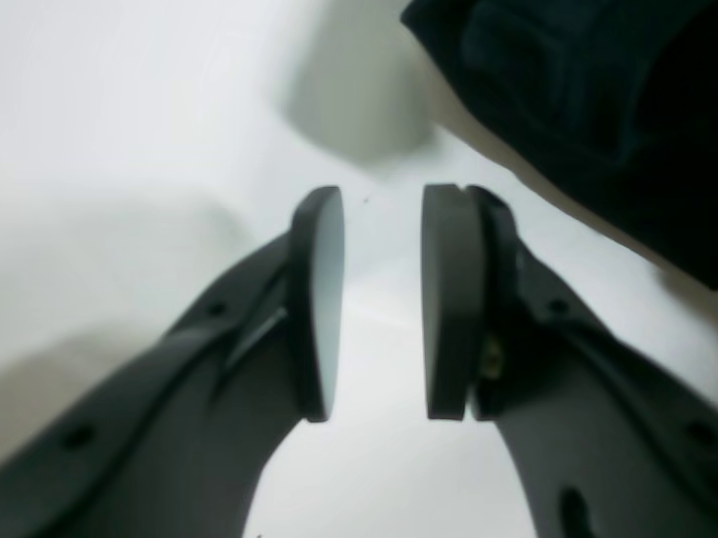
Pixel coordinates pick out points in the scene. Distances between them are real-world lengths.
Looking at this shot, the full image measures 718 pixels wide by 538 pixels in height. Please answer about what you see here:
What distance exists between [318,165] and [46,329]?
3.63 inches

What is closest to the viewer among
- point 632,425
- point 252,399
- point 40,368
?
point 632,425

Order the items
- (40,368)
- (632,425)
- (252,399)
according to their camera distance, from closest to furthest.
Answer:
(632,425), (252,399), (40,368)

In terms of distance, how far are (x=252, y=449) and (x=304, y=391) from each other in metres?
0.014

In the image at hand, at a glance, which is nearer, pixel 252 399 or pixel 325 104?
pixel 252 399

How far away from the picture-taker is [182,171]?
0.557 ft

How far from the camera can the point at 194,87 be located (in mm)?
171

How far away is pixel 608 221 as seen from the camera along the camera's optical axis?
0.602ft

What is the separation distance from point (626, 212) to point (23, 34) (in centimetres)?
19.6

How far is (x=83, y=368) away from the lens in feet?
0.537

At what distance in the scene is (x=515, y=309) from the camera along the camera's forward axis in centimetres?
8.6

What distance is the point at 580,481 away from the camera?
0.240ft

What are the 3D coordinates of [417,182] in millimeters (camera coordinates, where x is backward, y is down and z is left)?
(-177, -28, -19)

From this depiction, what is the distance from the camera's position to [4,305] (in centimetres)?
16.3

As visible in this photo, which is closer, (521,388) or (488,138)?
(521,388)

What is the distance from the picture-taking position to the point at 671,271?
0.185 meters

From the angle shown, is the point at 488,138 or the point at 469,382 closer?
the point at 469,382

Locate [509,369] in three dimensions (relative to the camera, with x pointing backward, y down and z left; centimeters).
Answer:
(-9.1, 1.7, -2.5)

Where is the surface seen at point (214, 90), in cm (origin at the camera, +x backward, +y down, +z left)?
(-17.2, -5.6, 4.4)

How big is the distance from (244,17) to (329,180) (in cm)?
5.8

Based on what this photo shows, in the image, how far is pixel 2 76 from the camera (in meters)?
0.166

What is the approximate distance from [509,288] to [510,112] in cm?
9.5

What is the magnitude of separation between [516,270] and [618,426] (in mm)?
32
